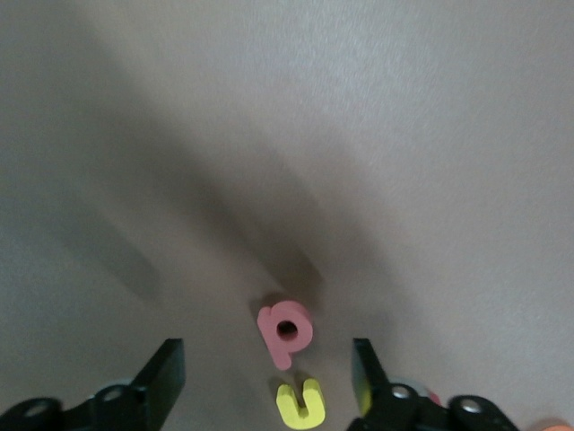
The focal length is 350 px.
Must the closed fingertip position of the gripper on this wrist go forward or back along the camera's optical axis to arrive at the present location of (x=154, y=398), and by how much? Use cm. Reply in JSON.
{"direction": "back", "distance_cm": 4.2}

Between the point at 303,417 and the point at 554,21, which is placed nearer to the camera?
the point at 554,21

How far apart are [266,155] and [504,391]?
17.0cm

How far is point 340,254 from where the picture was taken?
0.165 metres

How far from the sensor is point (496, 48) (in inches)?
5.53

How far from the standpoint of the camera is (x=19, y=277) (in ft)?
0.585

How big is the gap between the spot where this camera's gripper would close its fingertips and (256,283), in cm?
3.2

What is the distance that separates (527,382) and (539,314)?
0.038 meters

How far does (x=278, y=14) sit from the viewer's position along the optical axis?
14.2 cm

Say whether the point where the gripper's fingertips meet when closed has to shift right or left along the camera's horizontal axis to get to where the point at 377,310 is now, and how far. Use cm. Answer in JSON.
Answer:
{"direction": "right", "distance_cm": 5.3}

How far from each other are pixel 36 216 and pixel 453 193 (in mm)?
199

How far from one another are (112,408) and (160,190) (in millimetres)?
92

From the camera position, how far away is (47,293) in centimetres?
18.0

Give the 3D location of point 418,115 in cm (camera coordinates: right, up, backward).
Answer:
(5.5, 4.4, -14.8)

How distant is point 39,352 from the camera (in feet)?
0.620

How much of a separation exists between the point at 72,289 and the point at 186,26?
0.460 feet

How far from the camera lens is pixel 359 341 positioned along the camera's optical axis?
0.147 meters

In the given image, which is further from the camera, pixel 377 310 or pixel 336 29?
pixel 377 310

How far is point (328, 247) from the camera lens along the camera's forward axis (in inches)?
6.48

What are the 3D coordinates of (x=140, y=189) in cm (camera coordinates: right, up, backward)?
(-7.0, 1.4, -16.3)

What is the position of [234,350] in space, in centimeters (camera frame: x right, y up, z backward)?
(-2.9, -6.9, -18.2)

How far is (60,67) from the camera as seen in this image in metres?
0.152

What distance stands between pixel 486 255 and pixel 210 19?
0.161 meters

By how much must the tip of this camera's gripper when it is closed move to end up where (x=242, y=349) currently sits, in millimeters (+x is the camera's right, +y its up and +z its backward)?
(-14, -6, -17)
